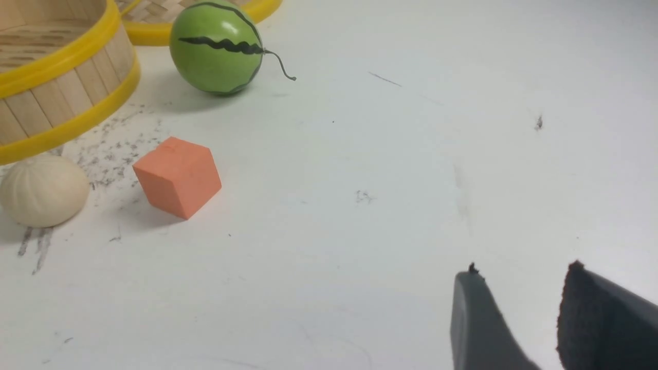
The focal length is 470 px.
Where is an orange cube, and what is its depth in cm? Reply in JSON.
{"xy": [177, 173], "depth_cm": 29.2}
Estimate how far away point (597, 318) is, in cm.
9.1
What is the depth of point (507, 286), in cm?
25.5
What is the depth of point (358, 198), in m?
0.31
